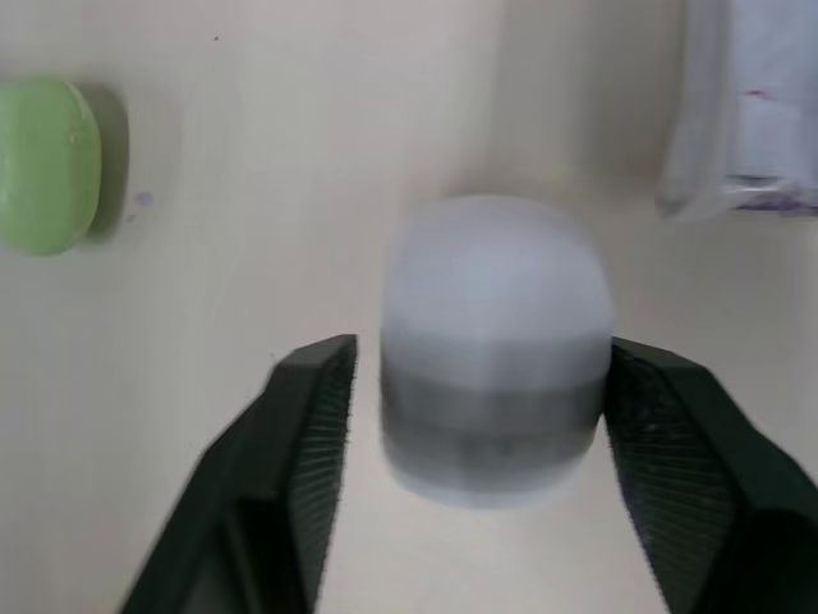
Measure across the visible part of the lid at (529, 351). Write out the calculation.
Actual size ≈ 4.0 cm
Endpoints: (381, 351), (611, 351)
Size in the image = 611 - 381 = 230 px
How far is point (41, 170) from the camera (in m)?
0.14
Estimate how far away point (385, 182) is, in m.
0.13
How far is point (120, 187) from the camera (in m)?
0.16
